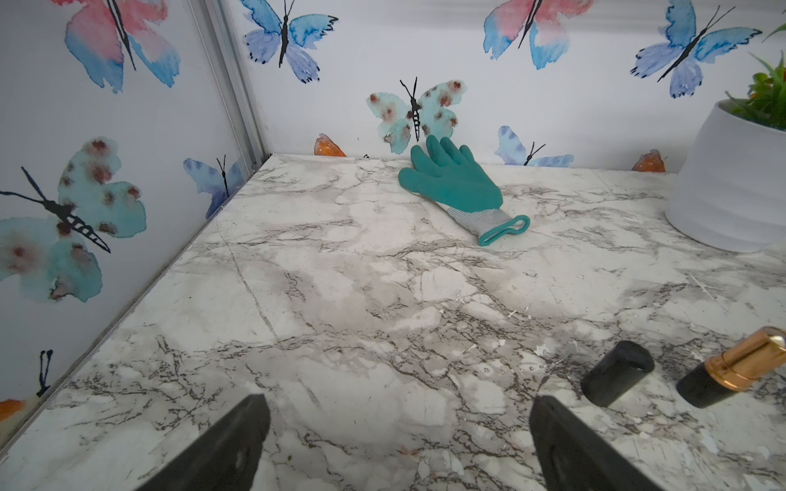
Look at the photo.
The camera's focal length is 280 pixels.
**What's the along-axis gap between the gripper tips and the teal glove? Reply in plain English.**
31.1 centimeters in the pointing direction.

**How far is the white flower pot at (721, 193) beyond where the jaws currently end, along the gripper axis? Reply in plain English.**
About 19.4 centimeters along the axis.

**How far should you strafe to line up with the black cap at (626, 363)? Reply in plain English.**
Something like 12.9 centimeters to the right.

**From the wrist camera view, how far is the gold lipstick from the fingertips? Reply in plain English.**
About 20.0 centimeters.

**How far must the end effector move forward until its tips are level with the black cap at (626, 363)? Reply in plain English.**
About 4.9 centimeters along the axis.

